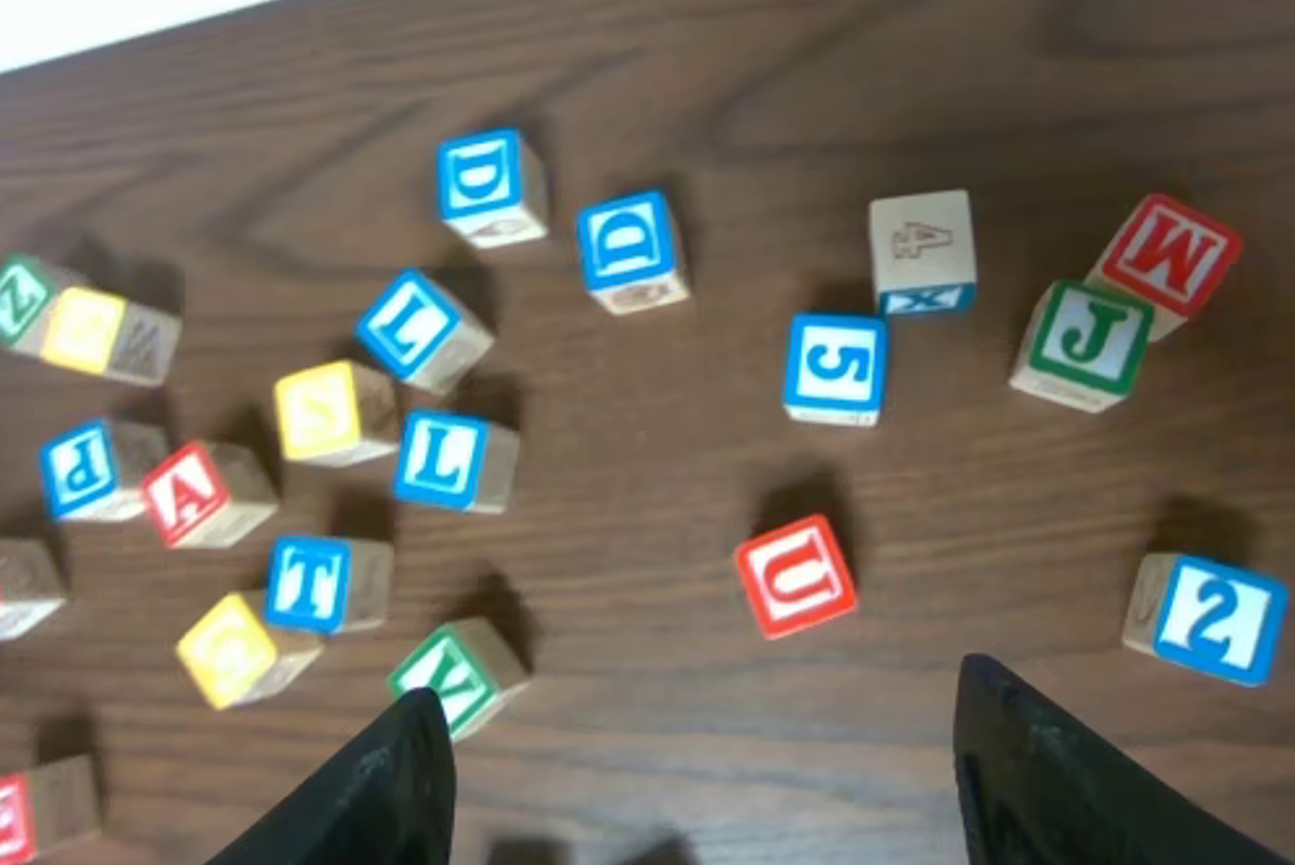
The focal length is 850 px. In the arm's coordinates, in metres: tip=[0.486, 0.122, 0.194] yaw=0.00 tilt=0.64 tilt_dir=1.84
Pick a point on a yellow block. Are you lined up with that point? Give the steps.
Yellow block: at (87, 320)
Spot straight below the gripper: (796, 650)
Error right in the picture ~ -0.268 m
Error up in the picture ~ 0.120 m
Picture right, in the arm's axes = (cos(yaw), sin(yaw)) = (cos(0.00), sin(0.00)) = (1.000, 0.000)
Picture up, in the arm's axes = (-sin(yaw), cos(yaw)) = (0.000, 1.000)
Move = error right * picture right + error up * picture up = -0.268 * (1.000, 0.000) + 0.120 * (0.000, 1.000) = (-0.268, 0.120) m
Target = tip + move = (0.486, 0.122) + (-0.268, 0.120) = (0.218, 0.242) m
Distance to move = sqrt((-0.268)**2 + 0.120**2) = 0.294 m
Lined up (within 0.02 m)? 0.294 >= 0.02, so no
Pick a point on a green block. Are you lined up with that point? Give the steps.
Green block: at (1095, 322)
Spot straight below the gripper: (796, 650)
Error right in the picture ~ 0.093 m
Error up in the picture ~ 0.098 m
Picture right, in the arm's axes = (cos(yaw), sin(yaw)) = (cos(0.00), sin(0.00)) = (1.000, 0.000)
Picture up, in the arm's axes = (-sin(yaw), cos(yaw)) = (0.000, 1.000)
Move = error right * picture right + error up * picture up = 0.093 * (1.000, 0.000) + 0.098 * (0.000, 1.000) = (0.093, 0.098) m
Target = tip + move = (0.486, 0.122) + (0.093, 0.098) = (0.579, 0.220) m
Distance to move = sqrt(0.093**2 + 0.098**2) = 0.135 m
Lined up (within 0.02 m)? 0.135 >= 0.02, so no
